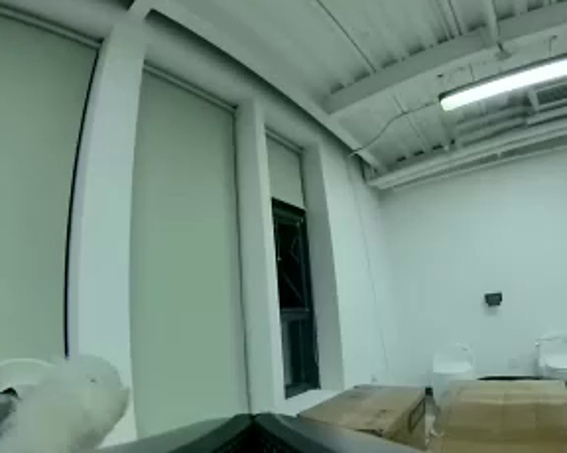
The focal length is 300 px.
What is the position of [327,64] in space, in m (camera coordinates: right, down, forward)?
(0.320, -1.154, 2.011)

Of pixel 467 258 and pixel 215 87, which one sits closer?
pixel 215 87

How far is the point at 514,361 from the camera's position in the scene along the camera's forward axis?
2159 millimetres

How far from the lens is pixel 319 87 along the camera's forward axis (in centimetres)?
222.2

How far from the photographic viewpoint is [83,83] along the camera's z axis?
3.910ft

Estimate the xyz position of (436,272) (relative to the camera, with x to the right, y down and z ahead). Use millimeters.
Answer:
(1526, 431, 2781)

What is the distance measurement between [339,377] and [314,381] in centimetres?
21.4

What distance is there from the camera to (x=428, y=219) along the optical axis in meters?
2.940

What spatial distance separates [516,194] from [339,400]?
2.491 m

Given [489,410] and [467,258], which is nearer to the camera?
[489,410]

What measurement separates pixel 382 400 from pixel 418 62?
83.50 inches

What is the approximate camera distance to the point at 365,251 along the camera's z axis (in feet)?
8.515

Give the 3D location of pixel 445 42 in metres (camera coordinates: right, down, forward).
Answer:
(1.085, -1.247, 1.742)

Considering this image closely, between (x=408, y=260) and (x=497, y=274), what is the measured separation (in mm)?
874

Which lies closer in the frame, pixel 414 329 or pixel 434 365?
pixel 434 365

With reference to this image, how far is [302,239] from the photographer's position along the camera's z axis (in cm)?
233.0

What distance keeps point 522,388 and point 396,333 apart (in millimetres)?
1922

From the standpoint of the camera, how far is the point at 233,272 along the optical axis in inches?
64.08

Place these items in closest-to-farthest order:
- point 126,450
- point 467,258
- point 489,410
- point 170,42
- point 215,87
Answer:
1. point 126,450
2. point 489,410
3. point 170,42
4. point 215,87
5. point 467,258

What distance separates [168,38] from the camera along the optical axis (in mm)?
1447

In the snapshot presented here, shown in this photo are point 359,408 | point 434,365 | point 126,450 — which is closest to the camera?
point 126,450

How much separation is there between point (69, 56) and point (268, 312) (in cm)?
164.8

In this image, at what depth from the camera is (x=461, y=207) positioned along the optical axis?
2.756 metres
